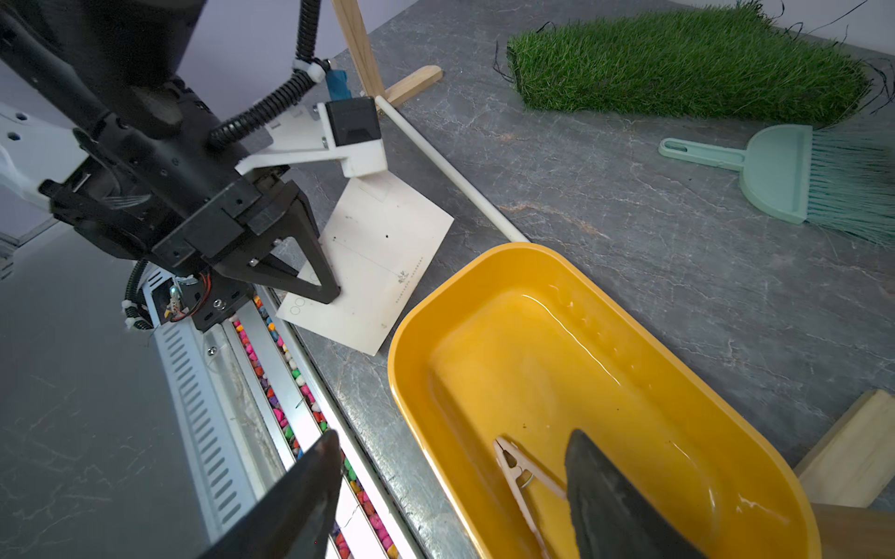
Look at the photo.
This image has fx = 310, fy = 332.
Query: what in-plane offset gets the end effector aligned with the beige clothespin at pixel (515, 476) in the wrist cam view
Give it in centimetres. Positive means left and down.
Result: -5, 15
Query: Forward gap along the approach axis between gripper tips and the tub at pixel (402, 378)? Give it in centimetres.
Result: 12
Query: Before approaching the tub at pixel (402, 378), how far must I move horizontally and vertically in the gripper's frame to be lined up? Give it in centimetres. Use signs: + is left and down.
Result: 4, 9
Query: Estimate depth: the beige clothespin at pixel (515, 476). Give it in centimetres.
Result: 23
